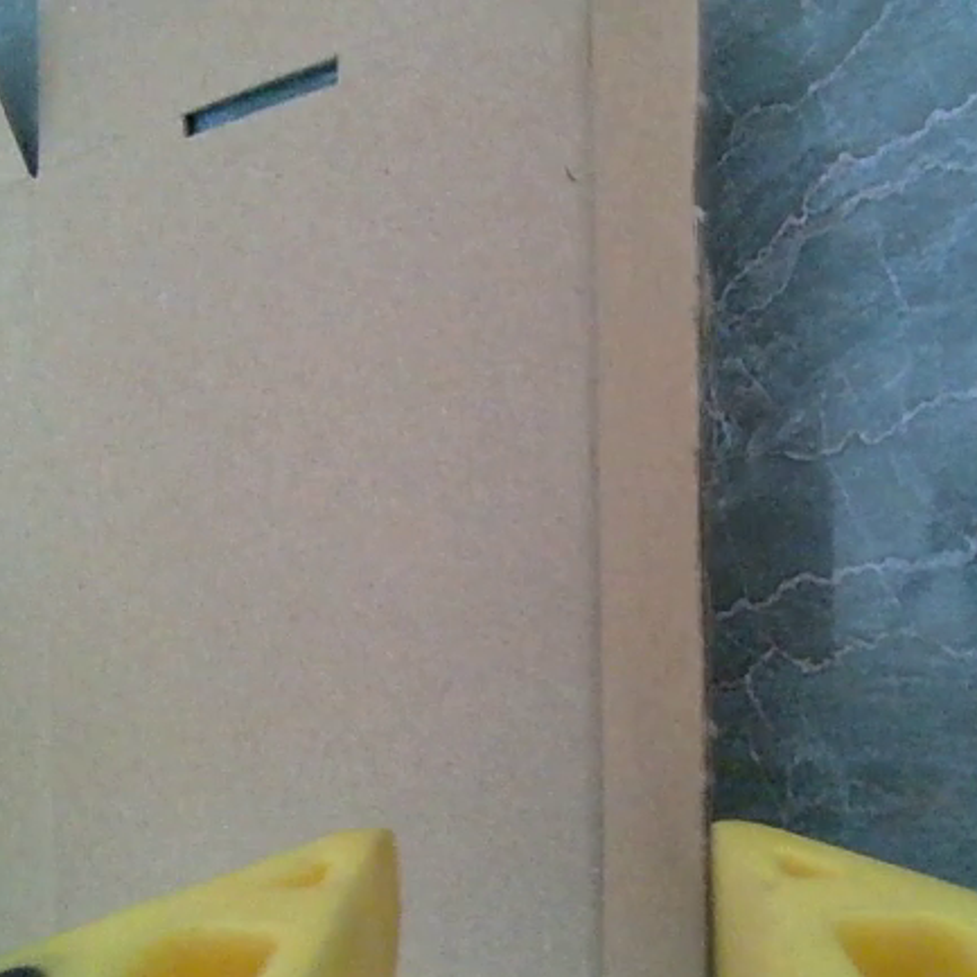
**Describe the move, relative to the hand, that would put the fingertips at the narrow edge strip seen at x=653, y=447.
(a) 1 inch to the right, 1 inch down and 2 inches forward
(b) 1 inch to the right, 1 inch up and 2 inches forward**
b

